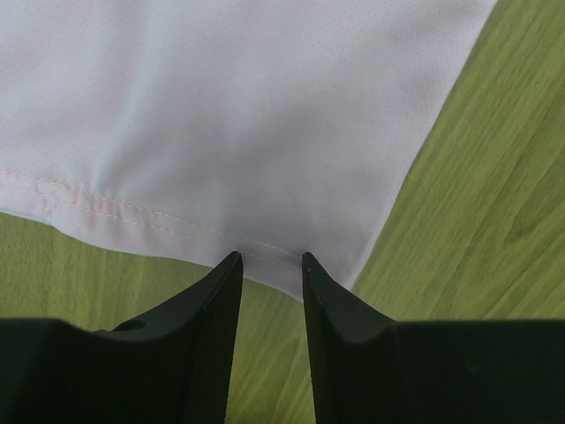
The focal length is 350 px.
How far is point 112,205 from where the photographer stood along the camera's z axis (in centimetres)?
14.2

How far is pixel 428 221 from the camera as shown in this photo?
0.480 ft

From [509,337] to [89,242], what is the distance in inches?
6.19

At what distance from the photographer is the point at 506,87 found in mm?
121

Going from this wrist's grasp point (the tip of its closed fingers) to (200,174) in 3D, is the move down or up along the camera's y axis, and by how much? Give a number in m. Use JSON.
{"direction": "up", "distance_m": 0.033}

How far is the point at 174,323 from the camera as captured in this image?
0.243 ft

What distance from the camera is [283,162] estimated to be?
0.134m

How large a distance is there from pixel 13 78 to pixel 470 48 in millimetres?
157

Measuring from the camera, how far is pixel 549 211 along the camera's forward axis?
14.4cm

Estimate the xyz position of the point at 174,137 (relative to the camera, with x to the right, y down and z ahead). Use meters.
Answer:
(-0.041, -0.030, 0.129)

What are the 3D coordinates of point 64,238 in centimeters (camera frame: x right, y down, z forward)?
(-9.7, 0.9, 15.0)

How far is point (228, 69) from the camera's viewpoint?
0.386ft

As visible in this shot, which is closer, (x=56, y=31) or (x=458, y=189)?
(x=56, y=31)

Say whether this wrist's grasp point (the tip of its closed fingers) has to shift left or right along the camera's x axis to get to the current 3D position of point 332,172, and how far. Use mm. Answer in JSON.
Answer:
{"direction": "right", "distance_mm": 24}

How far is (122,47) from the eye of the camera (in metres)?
0.114

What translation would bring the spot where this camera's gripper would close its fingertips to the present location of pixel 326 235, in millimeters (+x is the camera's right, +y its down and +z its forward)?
(23, -8, -1)

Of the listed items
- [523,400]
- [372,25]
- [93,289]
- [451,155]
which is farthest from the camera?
[93,289]

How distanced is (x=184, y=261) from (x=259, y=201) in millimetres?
45

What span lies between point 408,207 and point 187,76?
0.324 feet

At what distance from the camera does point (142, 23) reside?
0.111m

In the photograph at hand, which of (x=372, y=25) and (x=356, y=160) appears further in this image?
(x=356, y=160)

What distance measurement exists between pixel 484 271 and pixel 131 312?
6.70 inches

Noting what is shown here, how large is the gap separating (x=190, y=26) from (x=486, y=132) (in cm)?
11.2

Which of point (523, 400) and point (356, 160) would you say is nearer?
point (523, 400)

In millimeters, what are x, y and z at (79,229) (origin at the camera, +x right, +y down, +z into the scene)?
(-87, 5, 145)

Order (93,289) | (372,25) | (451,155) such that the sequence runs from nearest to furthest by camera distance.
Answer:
(372,25) → (451,155) → (93,289)

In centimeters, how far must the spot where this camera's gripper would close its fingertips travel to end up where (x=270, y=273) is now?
1.2
